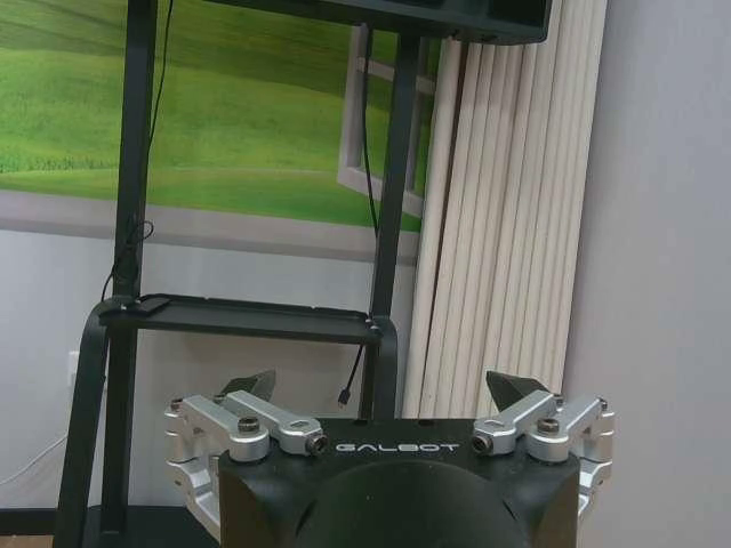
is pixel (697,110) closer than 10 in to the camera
nope
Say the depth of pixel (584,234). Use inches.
39.5 in
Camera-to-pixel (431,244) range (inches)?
37.4 in
